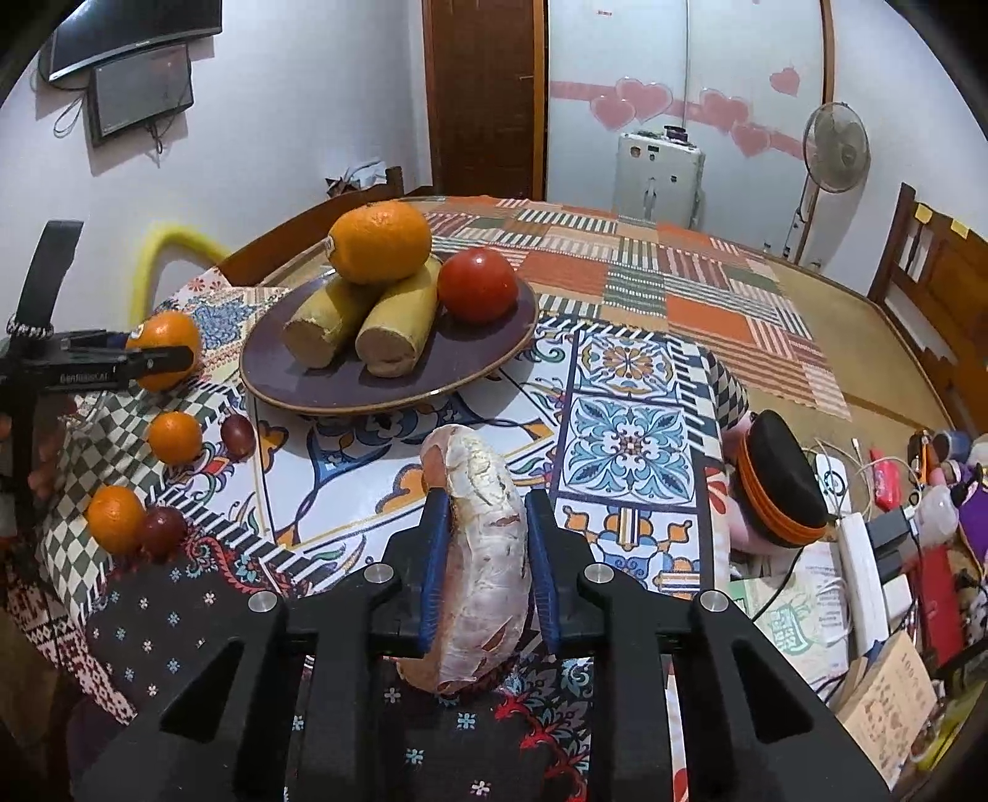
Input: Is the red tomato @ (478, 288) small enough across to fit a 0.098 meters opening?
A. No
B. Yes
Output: B.
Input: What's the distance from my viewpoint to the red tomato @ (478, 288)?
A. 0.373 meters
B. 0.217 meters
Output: B.
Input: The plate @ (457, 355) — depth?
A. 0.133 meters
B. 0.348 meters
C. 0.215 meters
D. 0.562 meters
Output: C.
